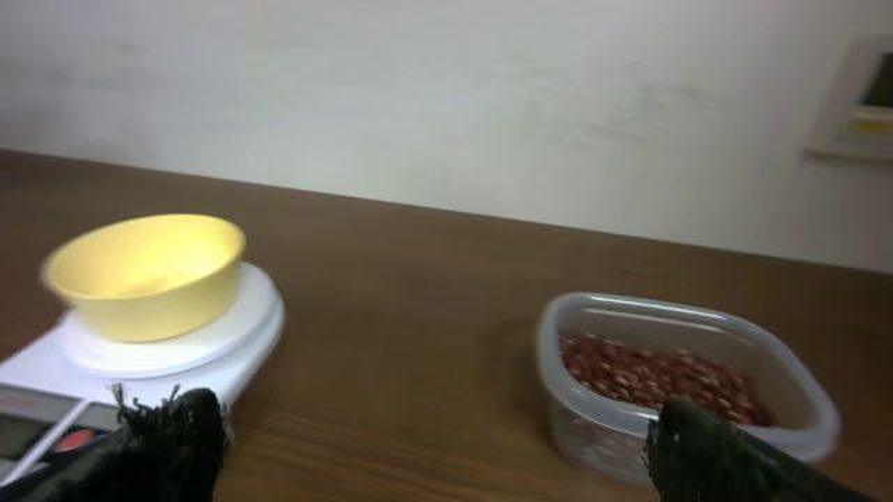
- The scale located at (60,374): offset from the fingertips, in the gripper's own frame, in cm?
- left 25.0 centimetres; down 12.4 centimetres; forward 15.9 centimetres
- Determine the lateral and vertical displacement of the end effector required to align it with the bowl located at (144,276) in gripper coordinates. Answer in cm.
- left 24.2 centimetres; down 9.9 centimetres
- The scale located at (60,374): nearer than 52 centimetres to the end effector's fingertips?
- yes
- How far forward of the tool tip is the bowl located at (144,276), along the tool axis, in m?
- 0.247 metres
